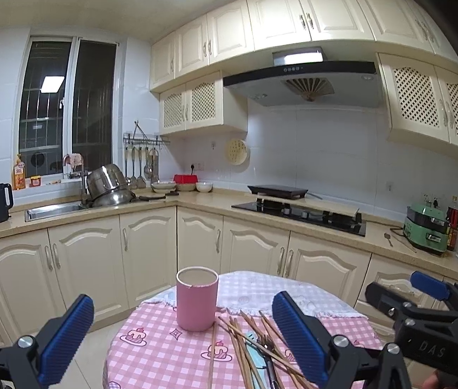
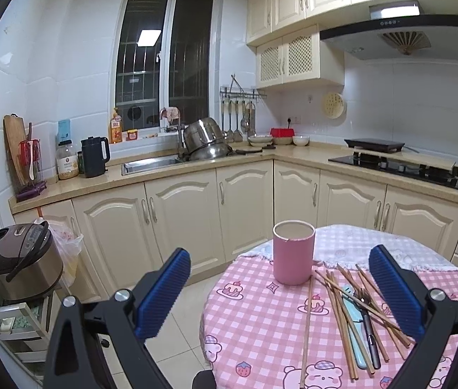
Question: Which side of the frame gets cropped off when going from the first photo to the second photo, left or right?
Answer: Right

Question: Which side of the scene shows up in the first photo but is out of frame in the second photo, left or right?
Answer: Right

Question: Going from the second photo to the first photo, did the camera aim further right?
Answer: Yes

